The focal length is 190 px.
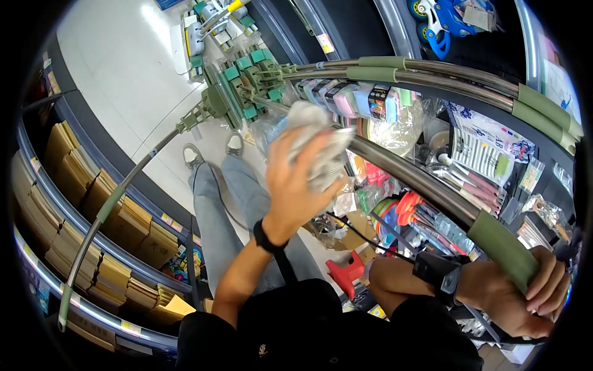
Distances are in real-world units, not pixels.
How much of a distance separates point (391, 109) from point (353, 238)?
4.733ft

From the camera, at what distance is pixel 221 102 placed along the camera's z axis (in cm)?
82.6

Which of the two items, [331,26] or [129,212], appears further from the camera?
[129,212]

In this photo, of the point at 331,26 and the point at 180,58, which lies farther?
the point at 180,58

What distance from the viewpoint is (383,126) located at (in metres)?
0.485

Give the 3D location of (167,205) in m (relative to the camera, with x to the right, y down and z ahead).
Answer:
(-0.792, 0.116, 0.928)

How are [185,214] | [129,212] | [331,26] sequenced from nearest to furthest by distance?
1. [331,26]
2. [129,212]
3. [185,214]

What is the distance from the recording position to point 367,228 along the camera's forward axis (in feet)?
5.623

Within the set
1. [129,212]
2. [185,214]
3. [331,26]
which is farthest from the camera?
[185,214]

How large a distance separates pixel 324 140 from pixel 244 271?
0.251 m

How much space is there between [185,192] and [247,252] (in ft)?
2.938

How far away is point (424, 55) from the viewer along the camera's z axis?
0.292 meters

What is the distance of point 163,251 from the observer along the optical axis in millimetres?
806

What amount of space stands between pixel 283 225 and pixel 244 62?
867mm

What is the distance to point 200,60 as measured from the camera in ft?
2.185

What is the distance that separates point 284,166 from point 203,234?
0.449m

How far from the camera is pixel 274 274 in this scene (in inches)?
19.24

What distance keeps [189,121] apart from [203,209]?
0.357 m

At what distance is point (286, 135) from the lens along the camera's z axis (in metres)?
0.232

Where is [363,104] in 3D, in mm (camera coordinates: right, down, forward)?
(185, -237, 500)

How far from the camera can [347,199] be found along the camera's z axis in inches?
52.21

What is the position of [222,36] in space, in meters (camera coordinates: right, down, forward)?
(-0.370, -0.708, 0.638)
